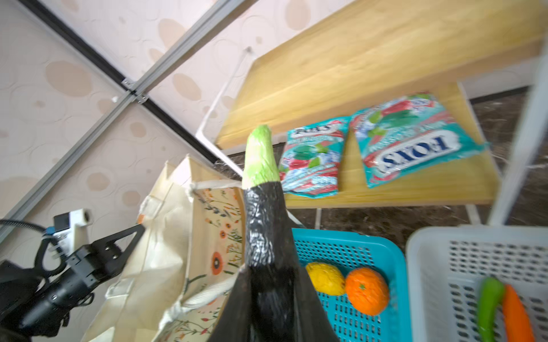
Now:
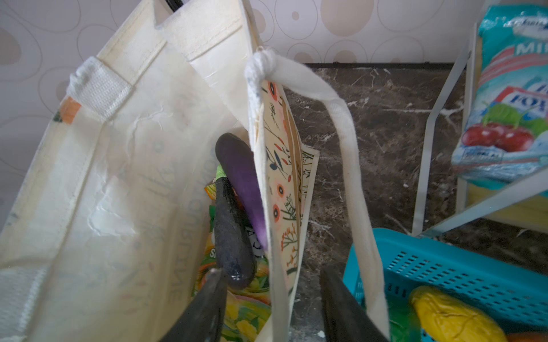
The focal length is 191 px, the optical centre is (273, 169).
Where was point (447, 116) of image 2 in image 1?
hidden
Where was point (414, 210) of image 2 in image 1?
[316, 221]
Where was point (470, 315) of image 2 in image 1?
[321, 266]
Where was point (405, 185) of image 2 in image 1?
hidden
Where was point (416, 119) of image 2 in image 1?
hidden
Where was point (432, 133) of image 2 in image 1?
hidden
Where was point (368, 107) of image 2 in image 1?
hidden
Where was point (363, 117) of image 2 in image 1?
hidden
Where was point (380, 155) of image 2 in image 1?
hidden
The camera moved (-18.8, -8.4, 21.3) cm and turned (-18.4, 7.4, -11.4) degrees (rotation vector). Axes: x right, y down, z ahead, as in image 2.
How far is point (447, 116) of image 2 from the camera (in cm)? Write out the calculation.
In image 1: hidden, so can't triangulate
Estimated depth: about 33.6 cm
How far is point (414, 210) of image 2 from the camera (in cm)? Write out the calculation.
In image 1: (316, 221)
Lens distortion: small
With the camera's turn undone = (316, 221) rotated by (18.4, -7.4, 11.4) degrees = (285, 163)
Parallax in x = 285 - 414 = -129 px
Pixels from centre = 285 - 273 = 12 px
Depth = (focal length * move right - pixels from centre * move ahead) / parallax = (191 * (-18.8) - 12 * 21.3) / (-129) = (-3590.8 - 255.6) / (-129) = -3846.4 / (-129) = 29.8 cm
